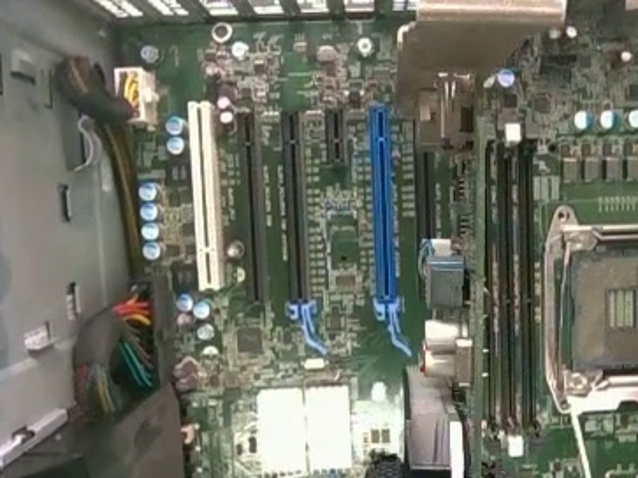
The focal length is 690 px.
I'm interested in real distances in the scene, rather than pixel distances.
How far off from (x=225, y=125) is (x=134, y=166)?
4.8 centimetres

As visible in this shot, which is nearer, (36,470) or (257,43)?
(36,470)

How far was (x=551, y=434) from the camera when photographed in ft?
1.088

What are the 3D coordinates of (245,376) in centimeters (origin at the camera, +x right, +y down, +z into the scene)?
(-3.5, 6.8, 34.2)

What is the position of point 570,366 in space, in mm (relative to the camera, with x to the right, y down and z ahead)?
(124, 63, 327)

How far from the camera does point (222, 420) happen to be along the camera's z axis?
13.54 inches

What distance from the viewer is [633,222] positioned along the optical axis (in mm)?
322

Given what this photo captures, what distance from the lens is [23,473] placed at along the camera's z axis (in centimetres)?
21.6

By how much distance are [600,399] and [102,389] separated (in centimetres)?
22.4

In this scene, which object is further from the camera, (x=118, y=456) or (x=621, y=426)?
(x=621, y=426)

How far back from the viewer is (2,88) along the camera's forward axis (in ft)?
0.795

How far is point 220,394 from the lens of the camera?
34.3cm

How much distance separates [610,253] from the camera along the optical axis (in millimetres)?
323

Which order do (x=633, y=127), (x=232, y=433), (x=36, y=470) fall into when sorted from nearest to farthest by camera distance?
(x=36, y=470)
(x=633, y=127)
(x=232, y=433)

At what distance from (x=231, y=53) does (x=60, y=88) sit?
0.085 m

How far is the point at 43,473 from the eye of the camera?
0.713ft

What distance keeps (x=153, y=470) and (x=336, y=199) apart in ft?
0.471
